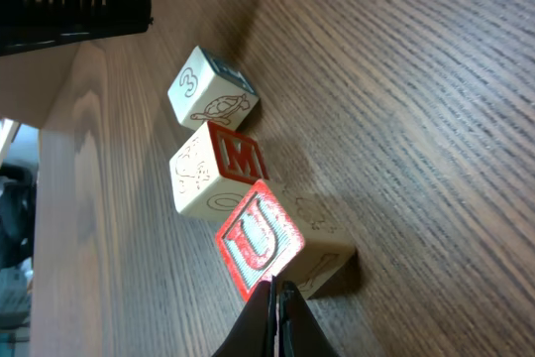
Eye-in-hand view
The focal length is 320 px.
How much is the width of the red-marked cube at <283, 241>, in cm? Return JSON.
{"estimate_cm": 4.0}
How far is the red-marked cube at <283, 241> from where the picture was taken, in cm? Return JSON.
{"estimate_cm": 9.5}
